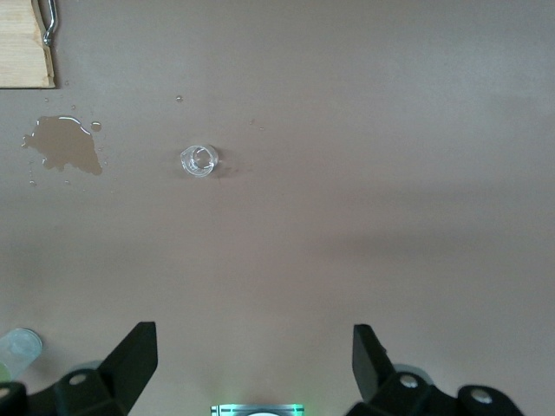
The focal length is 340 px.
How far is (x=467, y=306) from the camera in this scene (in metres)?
0.66

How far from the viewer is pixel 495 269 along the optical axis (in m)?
0.64

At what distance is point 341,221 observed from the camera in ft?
1.99

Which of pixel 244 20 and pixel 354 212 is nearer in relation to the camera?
pixel 244 20

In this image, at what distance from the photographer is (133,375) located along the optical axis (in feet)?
0.41

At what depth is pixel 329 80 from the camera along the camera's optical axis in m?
0.54

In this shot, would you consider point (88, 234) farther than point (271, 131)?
Yes

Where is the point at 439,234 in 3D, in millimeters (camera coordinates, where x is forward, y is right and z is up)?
(620, 296, -46)

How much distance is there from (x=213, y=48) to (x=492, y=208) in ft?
1.84

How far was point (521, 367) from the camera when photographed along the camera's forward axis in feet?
2.31

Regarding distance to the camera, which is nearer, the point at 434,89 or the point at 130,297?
the point at 434,89

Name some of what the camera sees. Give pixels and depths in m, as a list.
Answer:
- cup [198, 160]: 0.572 m

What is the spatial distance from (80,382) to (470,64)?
64.7 centimetres

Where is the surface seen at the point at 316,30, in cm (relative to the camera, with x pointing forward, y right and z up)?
(52.4, 5.8, 28.1)

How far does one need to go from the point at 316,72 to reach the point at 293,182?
0.18 m

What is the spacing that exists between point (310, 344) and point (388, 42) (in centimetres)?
57.0

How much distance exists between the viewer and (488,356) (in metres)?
0.69

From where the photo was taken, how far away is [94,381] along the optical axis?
102 mm
